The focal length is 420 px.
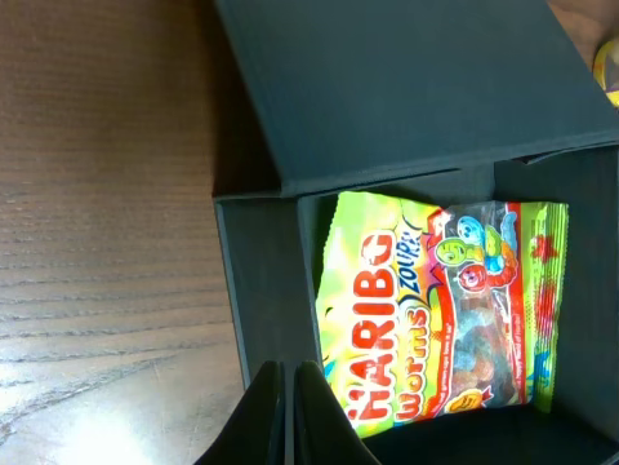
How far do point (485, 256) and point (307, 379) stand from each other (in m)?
0.216

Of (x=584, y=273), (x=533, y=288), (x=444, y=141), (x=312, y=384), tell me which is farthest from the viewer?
(x=533, y=288)

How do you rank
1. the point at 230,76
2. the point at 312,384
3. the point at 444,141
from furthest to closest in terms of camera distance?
the point at 230,76
the point at 444,141
the point at 312,384

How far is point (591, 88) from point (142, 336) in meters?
0.259

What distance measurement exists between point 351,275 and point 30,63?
0.174 m

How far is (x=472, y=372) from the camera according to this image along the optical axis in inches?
10.15

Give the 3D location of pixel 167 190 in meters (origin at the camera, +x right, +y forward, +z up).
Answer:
(-0.066, 0.190, 0.019)

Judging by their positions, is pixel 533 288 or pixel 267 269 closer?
pixel 267 269

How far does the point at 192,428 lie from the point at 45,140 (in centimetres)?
14.9

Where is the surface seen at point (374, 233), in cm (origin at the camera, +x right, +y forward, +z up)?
(3.5, 23.0, 0.0)

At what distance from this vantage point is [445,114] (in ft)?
0.562

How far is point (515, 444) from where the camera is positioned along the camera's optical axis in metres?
0.258

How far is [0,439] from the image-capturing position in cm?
16.4

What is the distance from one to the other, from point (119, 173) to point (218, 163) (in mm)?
46

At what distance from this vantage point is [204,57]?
0.634 ft

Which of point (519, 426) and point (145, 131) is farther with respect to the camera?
point (519, 426)

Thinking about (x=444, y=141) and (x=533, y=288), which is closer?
(x=444, y=141)

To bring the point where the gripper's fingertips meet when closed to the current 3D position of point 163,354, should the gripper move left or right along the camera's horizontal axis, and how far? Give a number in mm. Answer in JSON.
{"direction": "left", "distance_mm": 63}

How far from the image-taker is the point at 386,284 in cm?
23.4

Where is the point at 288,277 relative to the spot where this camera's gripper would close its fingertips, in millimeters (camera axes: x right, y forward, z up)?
(-2, 60, 17)

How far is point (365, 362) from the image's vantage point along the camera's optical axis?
0.758ft

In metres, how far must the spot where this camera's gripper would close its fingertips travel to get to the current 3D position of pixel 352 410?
0.153

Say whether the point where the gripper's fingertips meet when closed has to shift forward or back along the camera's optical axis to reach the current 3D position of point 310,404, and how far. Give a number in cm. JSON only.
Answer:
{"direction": "back", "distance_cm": 2.5}

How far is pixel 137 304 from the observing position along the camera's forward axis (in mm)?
187

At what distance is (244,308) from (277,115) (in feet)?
0.334

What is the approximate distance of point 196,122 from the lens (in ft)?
0.636

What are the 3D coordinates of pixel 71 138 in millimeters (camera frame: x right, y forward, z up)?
(-99, 169, 39)
